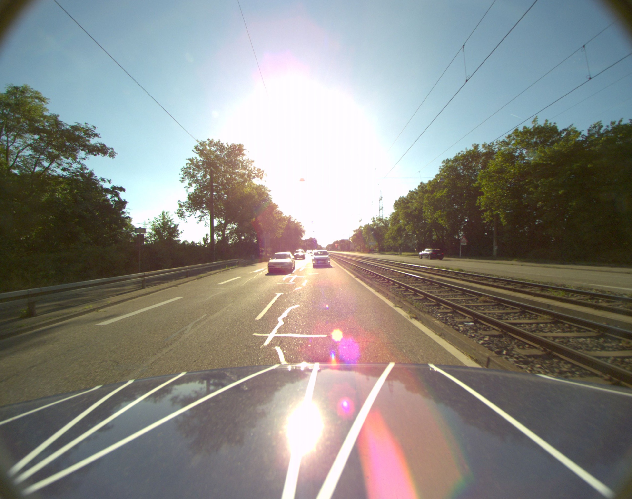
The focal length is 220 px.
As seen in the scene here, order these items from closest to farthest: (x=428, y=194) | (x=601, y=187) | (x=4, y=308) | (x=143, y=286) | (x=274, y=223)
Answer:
(x=4, y=308) → (x=143, y=286) → (x=601, y=187) → (x=428, y=194) → (x=274, y=223)

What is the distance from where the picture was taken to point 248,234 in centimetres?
6132

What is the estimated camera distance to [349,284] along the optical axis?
1068 cm

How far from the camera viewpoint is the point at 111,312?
21.4ft

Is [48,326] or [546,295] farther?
[546,295]

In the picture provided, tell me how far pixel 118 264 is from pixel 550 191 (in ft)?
107

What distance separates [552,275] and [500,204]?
46.8ft

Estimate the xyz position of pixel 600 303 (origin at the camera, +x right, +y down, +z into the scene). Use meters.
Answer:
(7.64, 1.39, 5.99)

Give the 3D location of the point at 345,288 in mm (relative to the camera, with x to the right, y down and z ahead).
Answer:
(1201, 1578, 9491)

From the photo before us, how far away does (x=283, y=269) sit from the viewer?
15.4 metres

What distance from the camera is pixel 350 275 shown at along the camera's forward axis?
13919 millimetres

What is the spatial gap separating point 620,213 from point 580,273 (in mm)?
7123

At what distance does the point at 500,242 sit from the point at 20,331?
4041 cm

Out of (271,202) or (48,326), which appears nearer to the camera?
(48,326)

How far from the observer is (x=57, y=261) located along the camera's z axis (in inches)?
378

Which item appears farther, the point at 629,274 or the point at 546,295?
the point at 629,274

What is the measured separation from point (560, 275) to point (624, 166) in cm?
1171

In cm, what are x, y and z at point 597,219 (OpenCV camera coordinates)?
(2180, -253, 1723)

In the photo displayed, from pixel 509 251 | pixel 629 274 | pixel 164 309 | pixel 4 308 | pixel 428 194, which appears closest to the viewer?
pixel 4 308

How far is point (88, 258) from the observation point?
1104cm

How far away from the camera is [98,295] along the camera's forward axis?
27.3ft

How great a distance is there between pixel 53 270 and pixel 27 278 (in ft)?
3.20

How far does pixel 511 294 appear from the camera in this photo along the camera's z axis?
7.98 m
